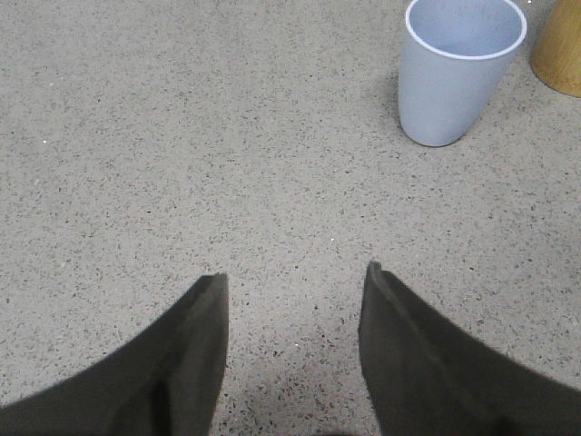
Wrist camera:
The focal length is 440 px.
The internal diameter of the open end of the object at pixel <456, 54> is 6.9 cm.
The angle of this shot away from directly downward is 30°.
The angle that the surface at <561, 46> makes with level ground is 89°.
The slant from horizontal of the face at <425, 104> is 82°.
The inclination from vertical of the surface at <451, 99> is 7°.
